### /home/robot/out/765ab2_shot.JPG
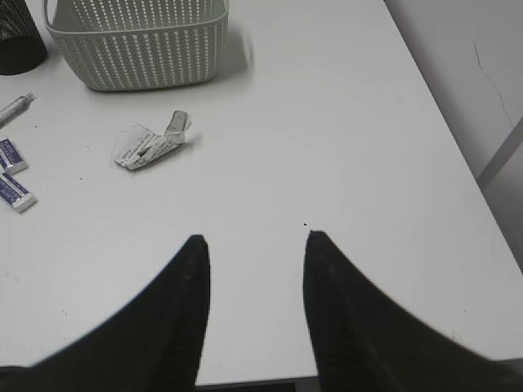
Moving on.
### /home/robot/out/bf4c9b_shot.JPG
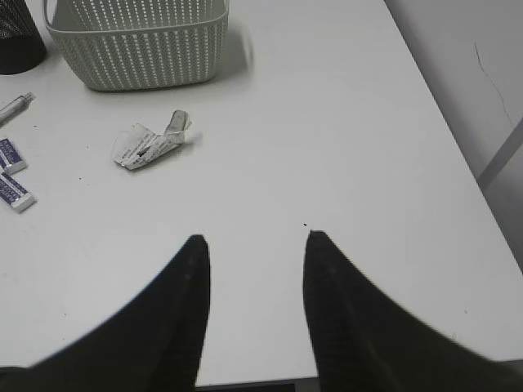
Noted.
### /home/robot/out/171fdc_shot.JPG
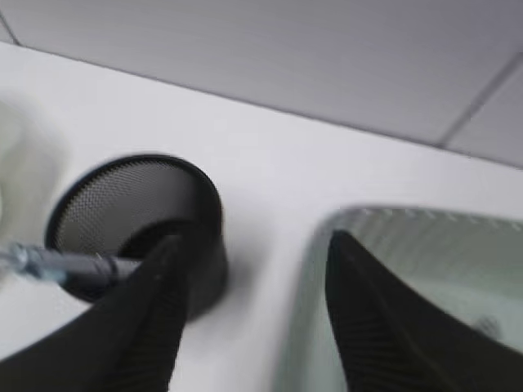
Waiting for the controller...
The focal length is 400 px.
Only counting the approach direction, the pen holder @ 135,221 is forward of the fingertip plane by 127 millimeters.
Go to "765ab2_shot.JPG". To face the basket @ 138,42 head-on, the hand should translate 126 millimeters left and 29 millimeters up.
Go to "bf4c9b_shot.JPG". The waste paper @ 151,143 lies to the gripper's left.
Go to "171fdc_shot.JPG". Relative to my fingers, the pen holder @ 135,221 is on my left.
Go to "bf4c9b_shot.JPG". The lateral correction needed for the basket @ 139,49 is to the left.
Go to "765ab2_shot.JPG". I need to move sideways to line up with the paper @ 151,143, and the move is 109 millimeters left.
